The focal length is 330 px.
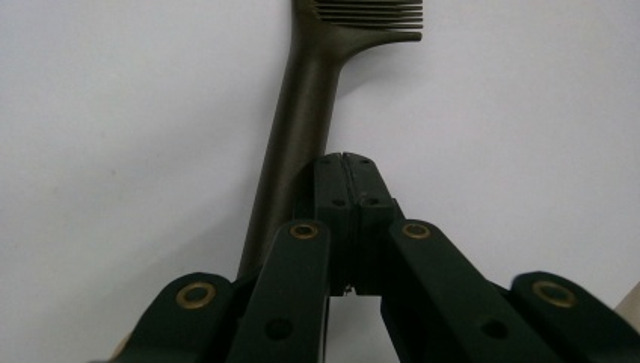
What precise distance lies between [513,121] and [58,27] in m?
0.176

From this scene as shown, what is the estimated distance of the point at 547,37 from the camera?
0.480 ft

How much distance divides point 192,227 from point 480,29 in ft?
0.467

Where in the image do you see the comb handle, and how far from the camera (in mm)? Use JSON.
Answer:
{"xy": [302, 114], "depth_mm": 94}

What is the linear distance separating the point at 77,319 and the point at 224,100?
82 mm

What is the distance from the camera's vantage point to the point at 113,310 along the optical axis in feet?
0.321

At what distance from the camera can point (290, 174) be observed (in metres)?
0.091

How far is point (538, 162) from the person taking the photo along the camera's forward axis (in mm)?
131

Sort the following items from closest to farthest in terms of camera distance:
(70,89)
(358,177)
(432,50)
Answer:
(358,177)
(70,89)
(432,50)

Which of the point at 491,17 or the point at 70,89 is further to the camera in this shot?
the point at 491,17

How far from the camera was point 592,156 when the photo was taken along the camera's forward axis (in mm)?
136

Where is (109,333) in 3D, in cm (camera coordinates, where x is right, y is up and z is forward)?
(-6.3, -4.5, 9.6)

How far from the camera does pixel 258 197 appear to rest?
92 millimetres

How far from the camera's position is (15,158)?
0.339 ft

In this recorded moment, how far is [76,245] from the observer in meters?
0.100

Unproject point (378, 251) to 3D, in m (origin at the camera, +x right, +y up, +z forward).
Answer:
(0.014, -0.017, 0.080)

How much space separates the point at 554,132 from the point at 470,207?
0.175 ft
